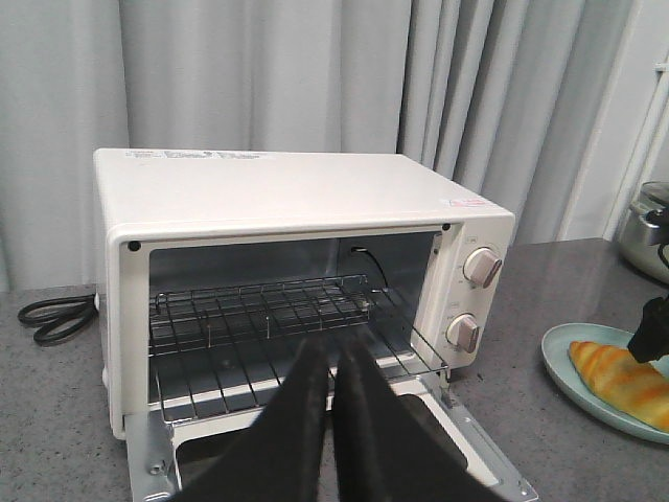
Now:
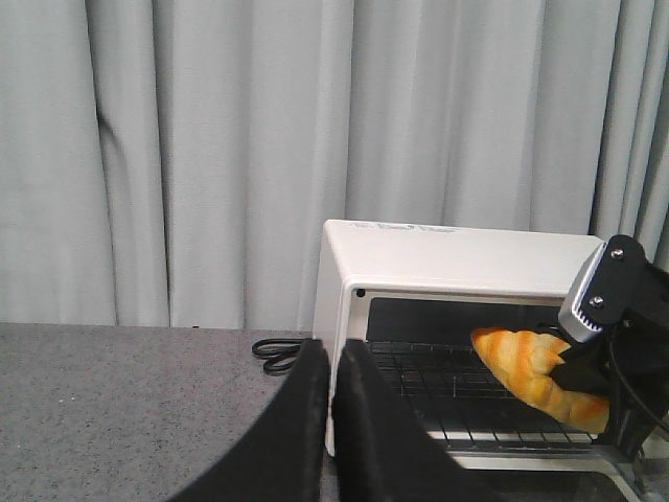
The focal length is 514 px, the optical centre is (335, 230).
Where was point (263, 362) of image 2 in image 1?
[35, 331]
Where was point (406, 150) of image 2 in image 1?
[198, 60]
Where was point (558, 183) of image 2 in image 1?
[367, 101]
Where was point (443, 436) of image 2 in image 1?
[249, 389]
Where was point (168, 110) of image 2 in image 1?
out of view
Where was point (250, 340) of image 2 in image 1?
[17, 305]
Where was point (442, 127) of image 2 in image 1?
[240, 33]
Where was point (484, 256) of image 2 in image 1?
[290, 186]
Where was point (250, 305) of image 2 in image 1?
[14, 261]
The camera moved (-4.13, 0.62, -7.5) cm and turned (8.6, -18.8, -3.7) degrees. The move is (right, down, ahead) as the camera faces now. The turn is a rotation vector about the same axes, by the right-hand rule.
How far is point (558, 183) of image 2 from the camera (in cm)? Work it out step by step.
Same point in image 1: (367, 101)
Lens distortion: small
Corrected for the turn = (367, 101) rotated by (-8.6, 18.8, 3.7) degrees = (550, 182)
Parallax in x = 550 - 558 = -8 px, too small to triangulate
Depth by eye ≈ 78.0 cm
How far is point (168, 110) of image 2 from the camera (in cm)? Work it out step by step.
Same point in image 1: out of view, so can't triangulate
Depth by eye ≈ 67.1 cm
